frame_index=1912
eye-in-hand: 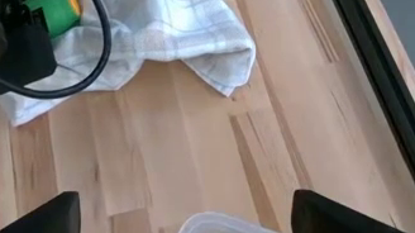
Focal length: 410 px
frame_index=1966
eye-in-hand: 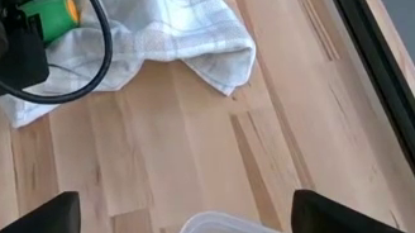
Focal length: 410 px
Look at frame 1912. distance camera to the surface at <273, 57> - 44 cm
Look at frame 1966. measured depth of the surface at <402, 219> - 38 cm
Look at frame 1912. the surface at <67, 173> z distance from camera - 39 cm
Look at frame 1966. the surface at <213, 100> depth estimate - 42 cm
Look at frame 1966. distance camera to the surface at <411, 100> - 41 cm
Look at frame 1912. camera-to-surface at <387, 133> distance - 41 cm
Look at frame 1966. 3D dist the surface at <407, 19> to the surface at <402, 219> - 125 cm
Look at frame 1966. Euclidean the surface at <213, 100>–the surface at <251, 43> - 7 cm
